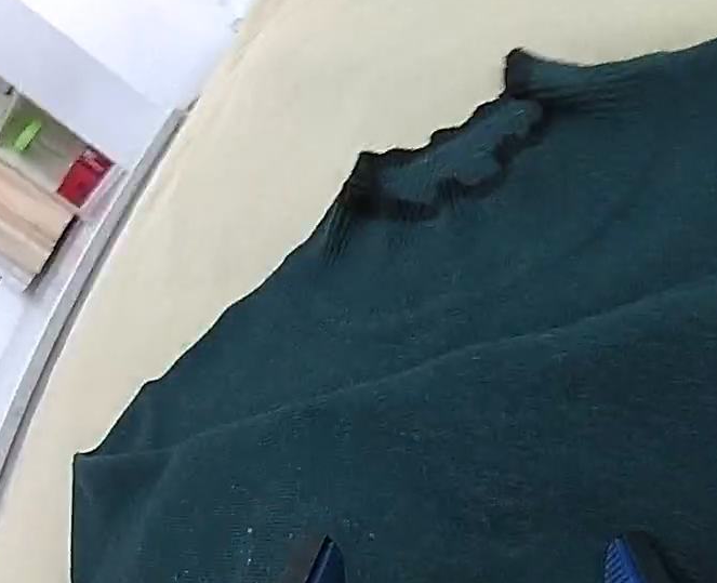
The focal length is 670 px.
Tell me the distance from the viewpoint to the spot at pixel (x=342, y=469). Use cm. Looks like 19 centimetres.
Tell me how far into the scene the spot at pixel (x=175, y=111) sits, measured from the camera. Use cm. It's about 205 centimetres away.
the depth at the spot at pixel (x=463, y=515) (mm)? Depth: 155 millimetres.
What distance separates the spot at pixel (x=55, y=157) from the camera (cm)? It's roughly 252 centimetres from the lens.
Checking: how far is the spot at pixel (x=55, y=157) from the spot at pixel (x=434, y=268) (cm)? Just about 267 centimetres.
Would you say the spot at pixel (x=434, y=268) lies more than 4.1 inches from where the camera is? Yes.
